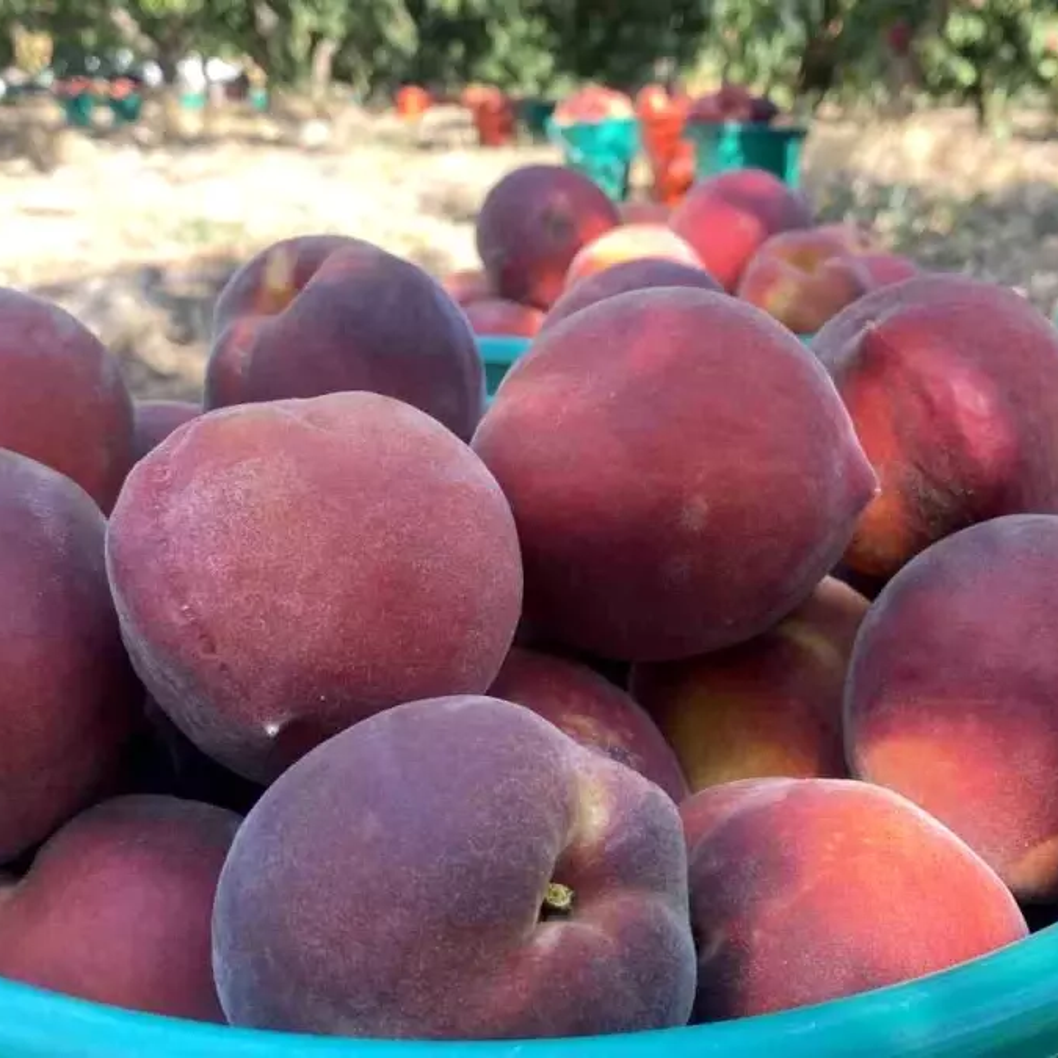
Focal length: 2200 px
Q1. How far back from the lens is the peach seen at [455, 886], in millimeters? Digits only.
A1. 375

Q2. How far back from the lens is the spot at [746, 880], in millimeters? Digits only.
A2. 416

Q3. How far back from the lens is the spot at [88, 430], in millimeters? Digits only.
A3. 527

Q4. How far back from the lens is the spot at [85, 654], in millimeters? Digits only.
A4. 443

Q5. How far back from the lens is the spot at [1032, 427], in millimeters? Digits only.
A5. 534

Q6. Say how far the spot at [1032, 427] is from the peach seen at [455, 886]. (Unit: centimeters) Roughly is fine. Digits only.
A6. 22

